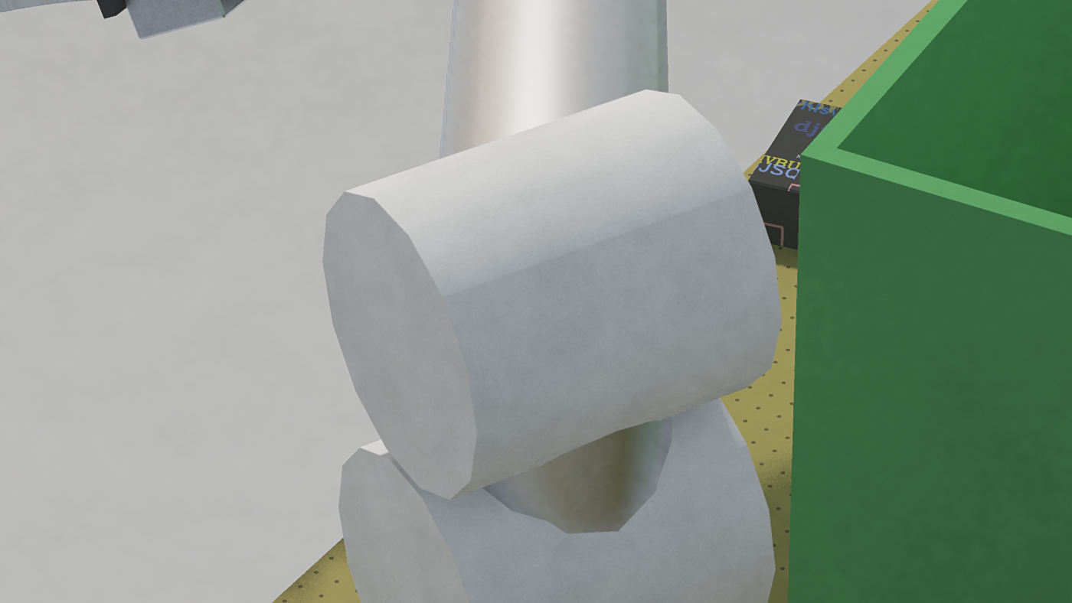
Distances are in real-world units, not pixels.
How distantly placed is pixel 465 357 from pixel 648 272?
0.06 m

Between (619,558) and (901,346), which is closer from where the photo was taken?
(619,558)

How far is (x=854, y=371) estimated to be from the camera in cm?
119.5

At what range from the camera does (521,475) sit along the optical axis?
3.381ft

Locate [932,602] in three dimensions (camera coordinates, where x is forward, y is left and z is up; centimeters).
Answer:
(123.3, -13.0, -9.9)

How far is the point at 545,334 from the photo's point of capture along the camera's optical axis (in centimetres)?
98.5

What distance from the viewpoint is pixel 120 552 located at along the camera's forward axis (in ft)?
8.34

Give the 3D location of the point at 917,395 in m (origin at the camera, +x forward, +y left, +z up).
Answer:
(1.187, -0.120, -0.030)

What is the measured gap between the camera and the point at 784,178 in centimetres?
148.1

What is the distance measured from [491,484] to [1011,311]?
0.20 metres

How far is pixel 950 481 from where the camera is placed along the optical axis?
3.935ft

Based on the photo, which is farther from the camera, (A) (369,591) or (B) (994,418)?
(B) (994,418)

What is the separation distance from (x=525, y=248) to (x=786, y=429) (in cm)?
42.9

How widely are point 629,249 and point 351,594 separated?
36.6 centimetres

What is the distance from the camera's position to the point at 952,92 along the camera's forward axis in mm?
1240

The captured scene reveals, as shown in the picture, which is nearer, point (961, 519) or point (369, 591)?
point (369, 591)

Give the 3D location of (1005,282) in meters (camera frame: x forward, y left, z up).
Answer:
(1.144, -0.143, 0.006)

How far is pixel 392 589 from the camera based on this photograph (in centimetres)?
107.9

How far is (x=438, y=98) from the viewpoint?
2.98 metres

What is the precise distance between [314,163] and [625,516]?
1.88 meters

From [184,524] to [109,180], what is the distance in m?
0.42
